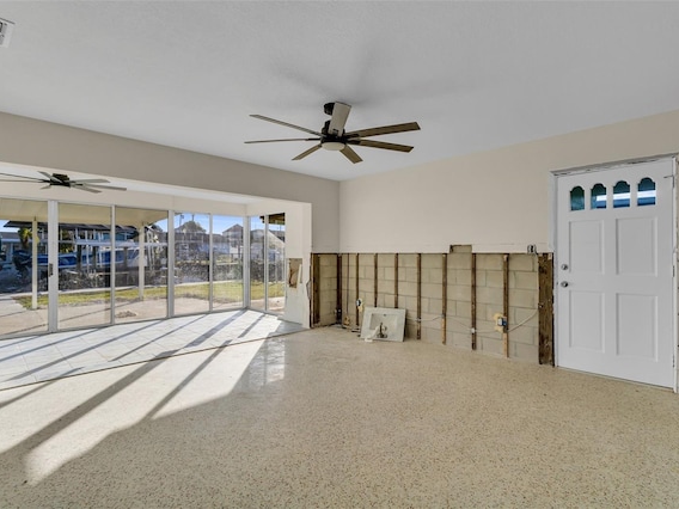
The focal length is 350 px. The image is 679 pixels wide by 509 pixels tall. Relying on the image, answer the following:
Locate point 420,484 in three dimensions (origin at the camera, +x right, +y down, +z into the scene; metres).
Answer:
(0.47, 1.34, 2.03)

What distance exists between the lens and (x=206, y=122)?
375 centimetres

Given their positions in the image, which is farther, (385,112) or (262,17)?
(385,112)

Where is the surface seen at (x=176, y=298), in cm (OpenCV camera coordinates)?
(-346, 93, 769)

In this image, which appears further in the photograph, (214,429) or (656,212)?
(656,212)

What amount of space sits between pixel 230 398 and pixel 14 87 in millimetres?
3202

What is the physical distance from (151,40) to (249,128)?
1565 mm

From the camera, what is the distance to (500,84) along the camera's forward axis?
283 cm

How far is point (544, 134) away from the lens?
397 cm

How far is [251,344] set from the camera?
17.3 ft

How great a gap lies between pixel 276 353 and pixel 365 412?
214 centimetres

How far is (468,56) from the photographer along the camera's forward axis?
2.44 m

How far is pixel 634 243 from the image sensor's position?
11.5 ft

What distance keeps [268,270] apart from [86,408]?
16.4ft

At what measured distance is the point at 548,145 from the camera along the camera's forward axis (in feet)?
13.3

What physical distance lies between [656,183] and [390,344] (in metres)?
3.64

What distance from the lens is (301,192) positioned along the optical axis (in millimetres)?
6058

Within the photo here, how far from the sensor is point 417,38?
2251mm

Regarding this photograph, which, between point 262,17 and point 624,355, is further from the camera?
point 624,355

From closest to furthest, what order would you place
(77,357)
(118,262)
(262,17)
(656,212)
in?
(262,17) → (656,212) → (77,357) → (118,262)

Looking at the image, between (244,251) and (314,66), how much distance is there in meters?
6.46

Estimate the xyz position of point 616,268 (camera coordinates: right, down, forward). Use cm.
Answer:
(297, 15, 363)

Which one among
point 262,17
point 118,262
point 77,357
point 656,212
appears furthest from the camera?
point 118,262
